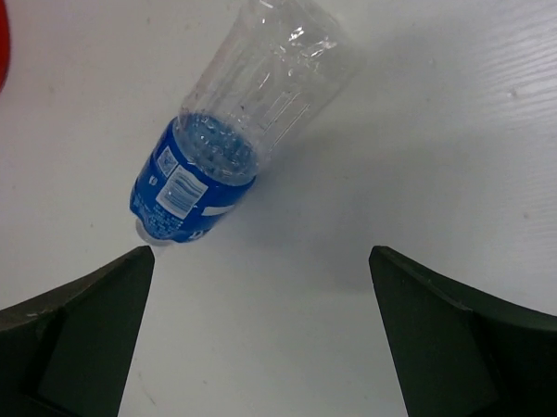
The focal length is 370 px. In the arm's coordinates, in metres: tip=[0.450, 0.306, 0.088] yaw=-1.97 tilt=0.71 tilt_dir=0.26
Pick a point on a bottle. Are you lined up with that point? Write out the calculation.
Bottle: at (233, 130)
Spot straight below the gripper: (335, 191)
Gap right in the image: about -0.063 m
Gap up in the image: about 0.039 m
Image right, in the arm's axes = (cos(yaw), sin(yaw)) = (cos(-1.97), sin(-1.97)) = (-0.389, -0.921)
Image up, in the arm's axes = (-sin(yaw), cos(yaw)) = (0.921, -0.389)
Move = gap right * image right + gap up * image up = -0.063 * (-0.389, -0.921) + 0.039 * (0.921, -0.389) = (0.060, 0.043) m
Target = tip + move = (0.450, 0.306) + (0.060, 0.043) = (0.510, 0.349) m
Distance to move = sqrt(0.060^2 + 0.043^2) = 0.074 m
Lined up (within 0.02 m)? 0.074 >= 0.02, so no
